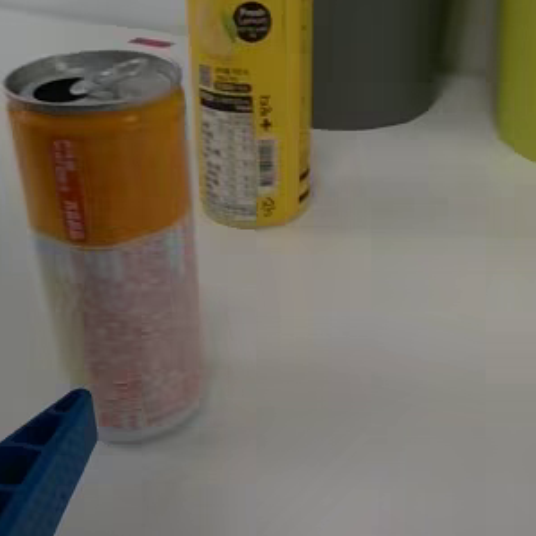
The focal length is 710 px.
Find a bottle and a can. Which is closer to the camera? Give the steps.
Bottle: pixel (250, 38), depth: about 33.9 cm
Can: pixel (106, 233), depth: about 21.1 cm
Depths: 21.1 < 33.9
Closer: can
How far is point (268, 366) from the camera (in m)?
0.298
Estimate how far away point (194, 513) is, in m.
0.234
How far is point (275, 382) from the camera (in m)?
0.289
